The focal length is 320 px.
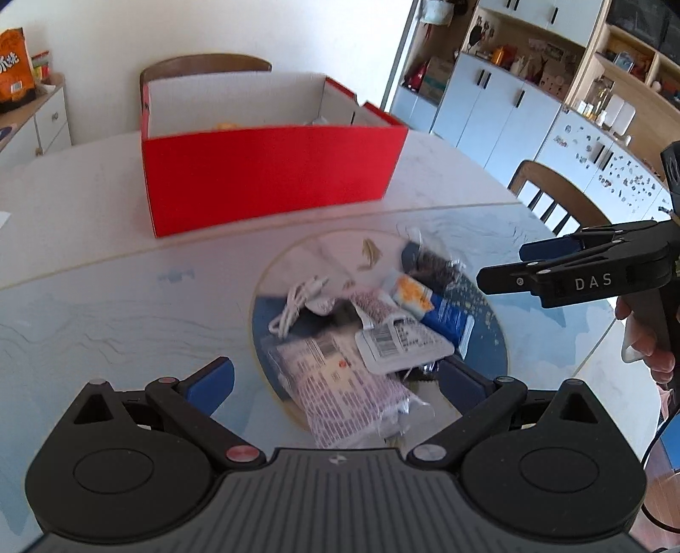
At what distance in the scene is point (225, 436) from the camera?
2.56 inches

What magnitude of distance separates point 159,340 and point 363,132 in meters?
0.27

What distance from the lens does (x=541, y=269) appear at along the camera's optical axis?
15.5 centimetres

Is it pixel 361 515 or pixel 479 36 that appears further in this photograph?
pixel 479 36

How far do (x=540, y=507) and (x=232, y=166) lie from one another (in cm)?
29.7

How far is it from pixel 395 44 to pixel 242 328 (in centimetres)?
135.4

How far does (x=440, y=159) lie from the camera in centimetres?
56.3

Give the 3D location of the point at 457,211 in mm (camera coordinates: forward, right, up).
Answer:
(441, 180, 106)

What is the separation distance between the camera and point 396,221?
0.38 metres

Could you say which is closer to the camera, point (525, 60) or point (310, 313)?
point (310, 313)

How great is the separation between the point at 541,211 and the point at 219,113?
93.6 centimetres

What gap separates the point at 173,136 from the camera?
8.25 inches

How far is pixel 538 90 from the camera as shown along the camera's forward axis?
4.928 ft

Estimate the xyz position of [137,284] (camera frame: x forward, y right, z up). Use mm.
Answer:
(241, -174, -2)

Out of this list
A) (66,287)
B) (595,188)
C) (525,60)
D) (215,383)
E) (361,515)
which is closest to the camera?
(361,515)

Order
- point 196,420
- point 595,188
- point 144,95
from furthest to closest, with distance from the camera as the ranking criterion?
1. point 595,188
2. point 144,95
3. point 196,420

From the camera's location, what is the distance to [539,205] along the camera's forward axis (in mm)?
841

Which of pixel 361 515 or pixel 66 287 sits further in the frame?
pixel 66 287

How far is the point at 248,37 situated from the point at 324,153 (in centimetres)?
93.6

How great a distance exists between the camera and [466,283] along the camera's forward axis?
1.104ft

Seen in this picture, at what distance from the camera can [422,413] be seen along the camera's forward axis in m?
0.20

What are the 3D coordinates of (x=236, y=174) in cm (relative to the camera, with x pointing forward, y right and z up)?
(27.1, -9.2, 10.0)

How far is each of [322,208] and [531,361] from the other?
291mm
